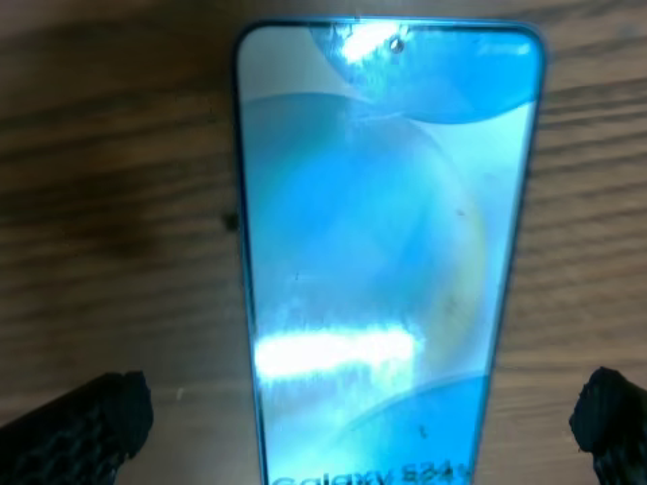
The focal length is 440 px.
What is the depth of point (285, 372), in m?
0.136
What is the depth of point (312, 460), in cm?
15.1
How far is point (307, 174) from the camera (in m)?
0.114
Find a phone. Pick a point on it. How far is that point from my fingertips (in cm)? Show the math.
Where the fingertips would meet: pixel (341, 398), depth ≈ 9.5 cm
Phone: pixel (386, 103), depth ≈ 11.0 cm
Forward = object depth − fingertip depth = 11.0 − 9.5 = 1.5 cm
Right of the fingertips ≈ 1.1 cm
Down from the fingertips ≈ -6.9 cm
Total distance = √(forward² + right² + down²) = √(1.5² + 1.1² + (-6.9)²) = 7.1 cm
